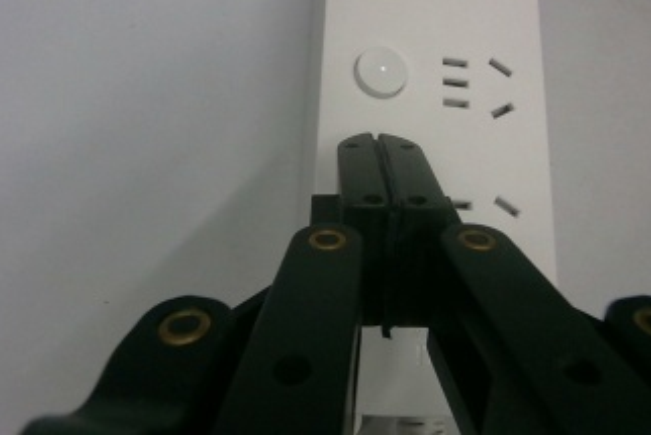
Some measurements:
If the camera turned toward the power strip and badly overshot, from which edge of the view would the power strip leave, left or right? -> left
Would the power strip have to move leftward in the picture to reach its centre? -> yes
